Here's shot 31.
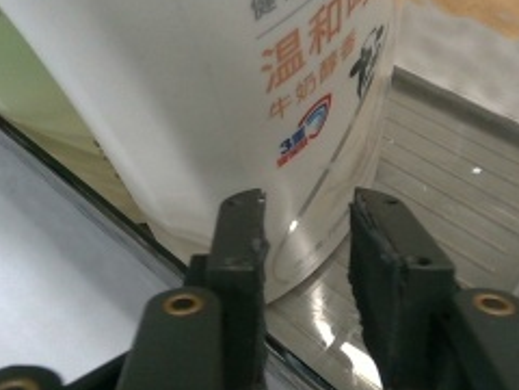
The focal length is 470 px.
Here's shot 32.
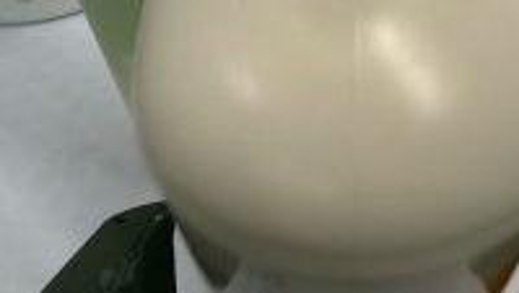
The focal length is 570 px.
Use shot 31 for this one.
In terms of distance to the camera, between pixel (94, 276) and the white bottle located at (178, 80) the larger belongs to pixel (94, 276).
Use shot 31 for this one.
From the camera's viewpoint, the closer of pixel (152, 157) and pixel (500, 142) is pixel (152, 157).
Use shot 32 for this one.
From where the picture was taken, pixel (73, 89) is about 32.8 centimetres away.
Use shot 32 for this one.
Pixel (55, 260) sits 25.5 centimetres from the camera.
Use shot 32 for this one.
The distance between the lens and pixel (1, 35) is 37.0 centimetres.
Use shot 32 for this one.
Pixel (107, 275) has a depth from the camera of 7.5 centimetres.
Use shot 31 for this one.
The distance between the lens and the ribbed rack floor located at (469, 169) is 19.8 centimetres.
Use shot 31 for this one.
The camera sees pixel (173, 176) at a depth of 9.1 centimetres.
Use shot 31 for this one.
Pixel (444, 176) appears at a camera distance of 19.8 centimetres.
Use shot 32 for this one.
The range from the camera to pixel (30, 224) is 27.0 centimetres.
